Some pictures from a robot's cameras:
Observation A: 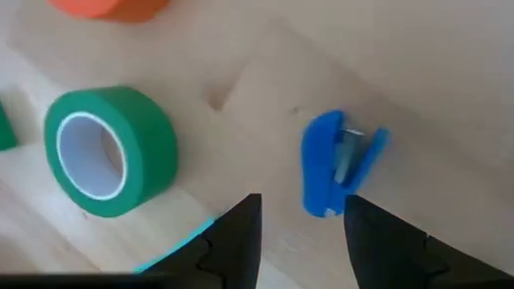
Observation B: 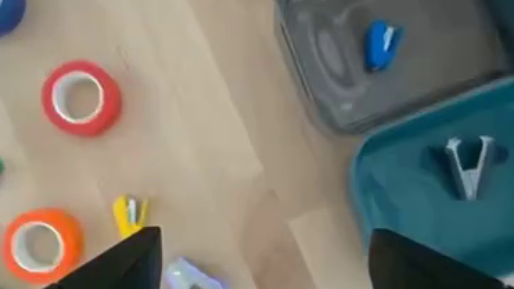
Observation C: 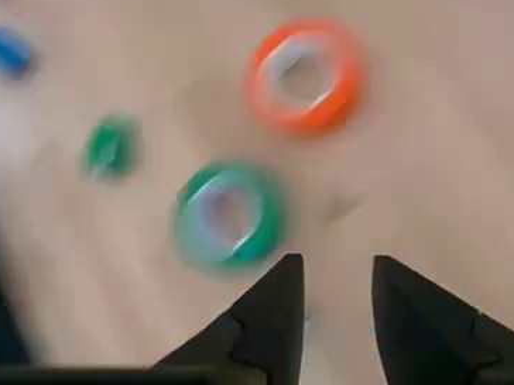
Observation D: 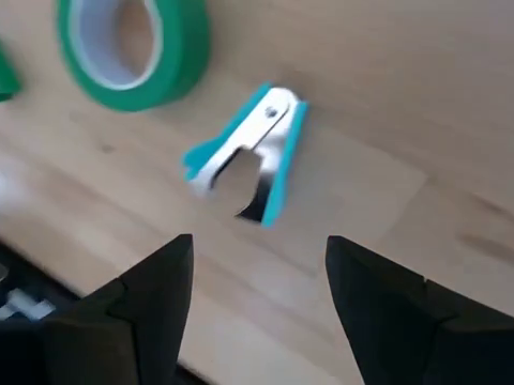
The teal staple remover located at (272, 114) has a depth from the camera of 0.14 metres.
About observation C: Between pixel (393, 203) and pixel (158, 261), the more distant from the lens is pixel (158, 261).
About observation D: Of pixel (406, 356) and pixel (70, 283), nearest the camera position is pixel (406, 356).
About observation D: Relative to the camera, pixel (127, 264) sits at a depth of 0.22 metres.
